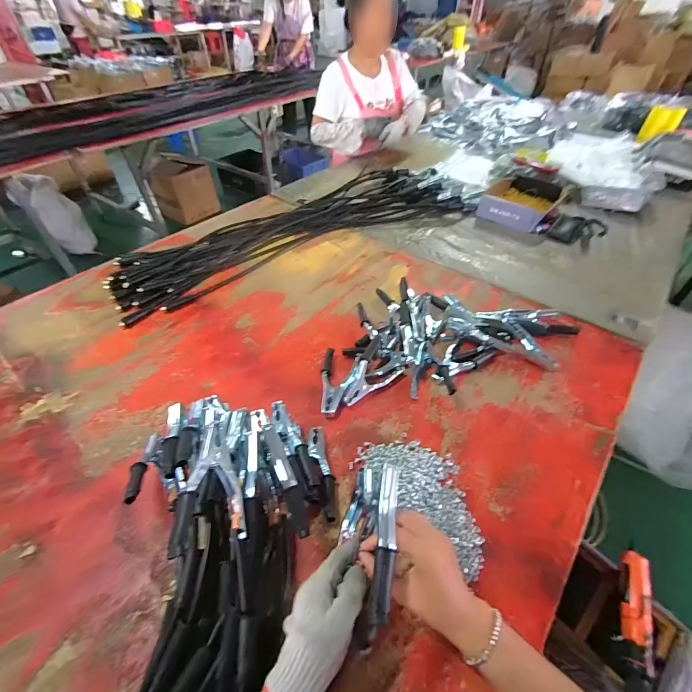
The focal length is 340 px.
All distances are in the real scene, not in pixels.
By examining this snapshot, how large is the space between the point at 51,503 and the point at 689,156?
2.30 meters

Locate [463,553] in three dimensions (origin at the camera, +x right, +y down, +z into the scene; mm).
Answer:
(156, 276, 459)

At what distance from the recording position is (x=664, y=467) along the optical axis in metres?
1.36

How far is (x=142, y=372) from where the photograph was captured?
697 mm

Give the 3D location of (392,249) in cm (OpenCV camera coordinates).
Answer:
(13.8, -28.7, 102.8)

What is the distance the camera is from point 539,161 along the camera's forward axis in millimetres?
1397

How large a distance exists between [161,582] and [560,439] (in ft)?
2.09

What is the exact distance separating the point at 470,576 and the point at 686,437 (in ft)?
4.74

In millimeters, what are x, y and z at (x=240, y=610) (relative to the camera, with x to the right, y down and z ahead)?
(-113, 284, 370)

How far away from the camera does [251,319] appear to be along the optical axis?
0.80 metres

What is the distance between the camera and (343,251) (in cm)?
101.5

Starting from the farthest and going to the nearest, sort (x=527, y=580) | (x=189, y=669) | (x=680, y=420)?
(x=680, y=420), (x=527, y=580), (x=189, y=669)

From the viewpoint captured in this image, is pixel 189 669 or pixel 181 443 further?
pixel 181 443

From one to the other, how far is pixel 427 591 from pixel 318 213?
1075mm

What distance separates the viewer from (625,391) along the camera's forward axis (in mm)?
658

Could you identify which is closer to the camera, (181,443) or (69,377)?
(181,443)

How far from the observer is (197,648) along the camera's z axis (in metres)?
0.38

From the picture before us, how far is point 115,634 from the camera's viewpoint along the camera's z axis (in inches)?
16.37

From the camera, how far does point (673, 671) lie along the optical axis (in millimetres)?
586

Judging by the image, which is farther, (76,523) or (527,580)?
(76,523)

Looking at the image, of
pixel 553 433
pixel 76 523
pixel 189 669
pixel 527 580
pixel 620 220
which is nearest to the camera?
pixel 189 669

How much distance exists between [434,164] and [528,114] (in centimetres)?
53.6

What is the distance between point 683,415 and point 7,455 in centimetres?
200.8
